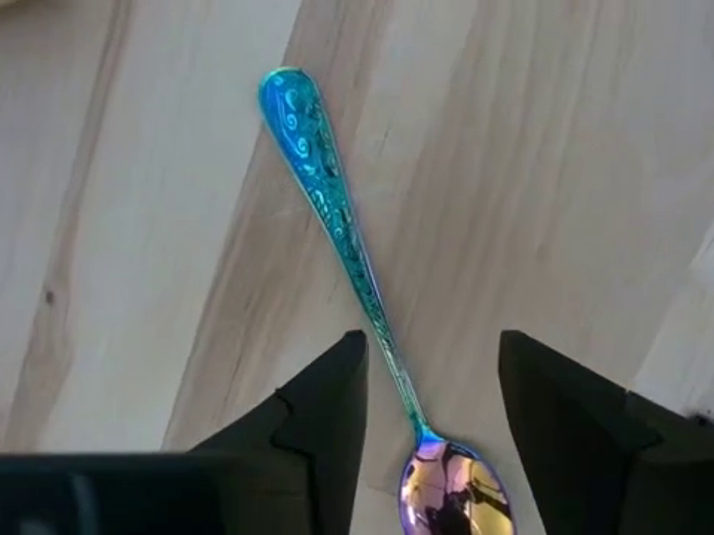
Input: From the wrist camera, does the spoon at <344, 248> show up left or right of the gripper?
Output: left
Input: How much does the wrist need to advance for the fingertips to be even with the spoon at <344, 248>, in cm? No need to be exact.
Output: 4
